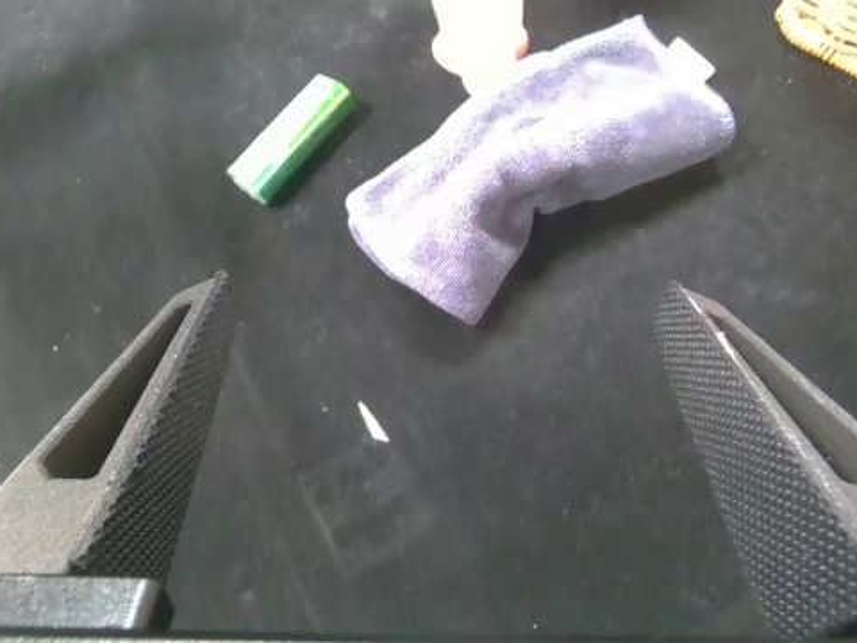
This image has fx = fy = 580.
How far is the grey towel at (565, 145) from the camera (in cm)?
26.5
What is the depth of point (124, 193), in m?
0.371
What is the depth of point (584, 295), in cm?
26.1
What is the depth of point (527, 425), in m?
0.245
